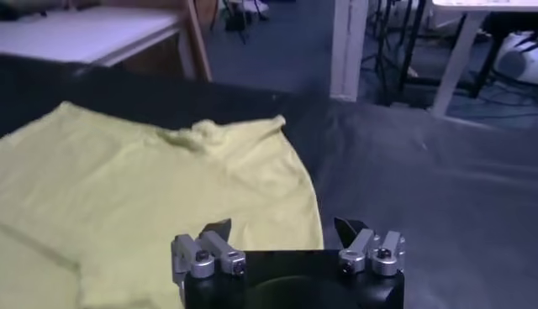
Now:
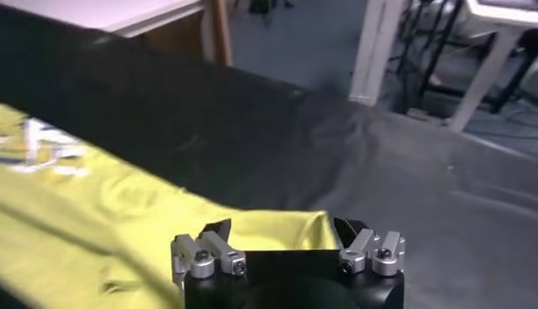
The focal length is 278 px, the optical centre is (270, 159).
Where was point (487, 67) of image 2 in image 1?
[457, 54]
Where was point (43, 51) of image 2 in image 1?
[23, 88]
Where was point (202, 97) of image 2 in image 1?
[184, 113]
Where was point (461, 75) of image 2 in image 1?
[436, 66]
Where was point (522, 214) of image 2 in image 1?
[498, 182]
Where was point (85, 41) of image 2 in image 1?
[65, 74]
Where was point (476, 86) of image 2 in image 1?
[449, 73]
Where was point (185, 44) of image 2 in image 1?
[165, 67]
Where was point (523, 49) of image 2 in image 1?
[490, 33]
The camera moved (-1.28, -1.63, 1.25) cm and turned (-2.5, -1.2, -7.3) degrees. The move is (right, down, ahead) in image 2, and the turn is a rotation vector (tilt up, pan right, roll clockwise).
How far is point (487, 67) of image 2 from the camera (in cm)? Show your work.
Match in image 1: (457, 54)
Lens distortion: small
Corrected for the turn = (457, 54) rotated by (2.5, 1.2, 7.3) degrees = (482, 64)
Parallax in x = 482 - 487 = -5 px, too small to triangulate
Depth ≈ 110.7 cm
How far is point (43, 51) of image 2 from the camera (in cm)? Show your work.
Match in image 1: (23, 88)
Lens distortion: small
Corrected for the turn = (23, 88) rotated by (2.5, 1.2, 7.3) degrees = (41, 46)
Parallax in y = 46 - 51 = -5 px, too small to triangulate
Depth ≈ 65.3 cm
